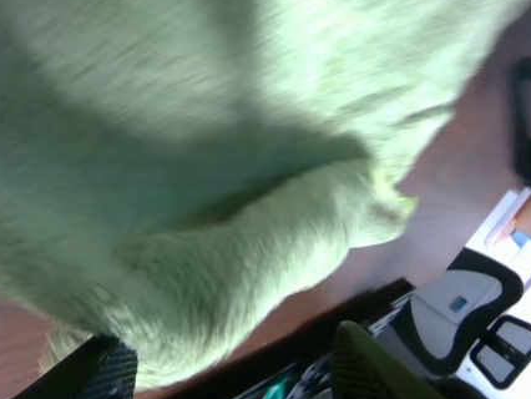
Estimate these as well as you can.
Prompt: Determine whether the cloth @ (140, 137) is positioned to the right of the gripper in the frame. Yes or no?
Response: No.

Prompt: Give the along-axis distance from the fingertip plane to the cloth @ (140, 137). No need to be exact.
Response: Approximately 4 cm.

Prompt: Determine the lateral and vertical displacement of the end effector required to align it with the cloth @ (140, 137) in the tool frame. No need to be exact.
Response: 3 cm to the left; 4 cm up.

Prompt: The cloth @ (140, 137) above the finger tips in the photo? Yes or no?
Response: Yes.

